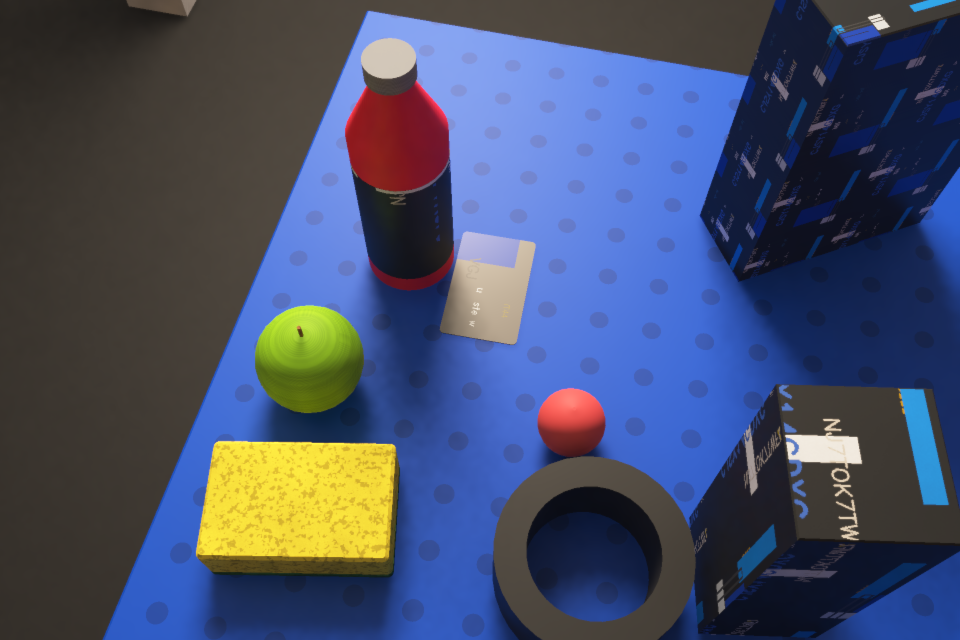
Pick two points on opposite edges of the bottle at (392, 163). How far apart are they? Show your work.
Actual size: about 5.9 cm
Opposite edges: (351, 166), (449, 161)
Size in pixels = sqrt((449 - 351)^2 + (166 - 161)^2) = 98 px
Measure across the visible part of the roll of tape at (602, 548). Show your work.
Actual size: about 11.2 cm
Opposite edges: (493, 548), (693, 548)
Size in pixels = 693 - 493 = 200 px
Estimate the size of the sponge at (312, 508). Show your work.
Actual size: about 11.3 cm
Opposite edges: (203, 507), (397, 510)
Size in pixels = sqrt((397 - 203)^2 + (510 - 507)^2) = 194 px
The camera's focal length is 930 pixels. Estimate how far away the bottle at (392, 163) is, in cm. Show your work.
Distance from the camera = focal length * actual size / size in pixels = 930 * 5.9 / 98 = 56.0 cm
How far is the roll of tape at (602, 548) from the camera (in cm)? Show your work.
Distance from the camera = focal length * actual size / size in pixels = 930 * 11.2 / 200 = 52.1 cm
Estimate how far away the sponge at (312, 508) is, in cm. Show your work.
Distance from the camera = focal length * actual size / size in pixels = 930 * 11.3 / 194 = 54.2 cm
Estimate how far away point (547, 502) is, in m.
0.531
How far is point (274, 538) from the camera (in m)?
0.531
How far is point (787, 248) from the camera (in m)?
0.640
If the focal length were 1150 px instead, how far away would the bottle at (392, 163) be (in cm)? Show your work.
Distance from the camera = focal length * actual size / size in pixels = 1150 * 5.9 / 98 = 69.2 cm
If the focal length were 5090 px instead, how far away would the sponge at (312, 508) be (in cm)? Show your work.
Distance from the camera = focal length * actual size / size in pixels = 5090 * 11.3 / 194 = 296.5 cm
